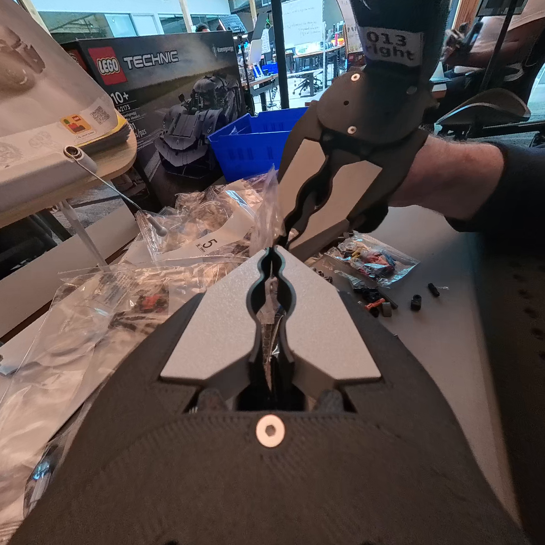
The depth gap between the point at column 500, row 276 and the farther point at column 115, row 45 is 106 mm.
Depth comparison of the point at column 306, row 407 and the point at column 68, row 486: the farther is the point at column 306, row 407.
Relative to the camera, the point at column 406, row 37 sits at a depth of 125 mm.
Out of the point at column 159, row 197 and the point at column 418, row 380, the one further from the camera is the point at column 159, row 197.
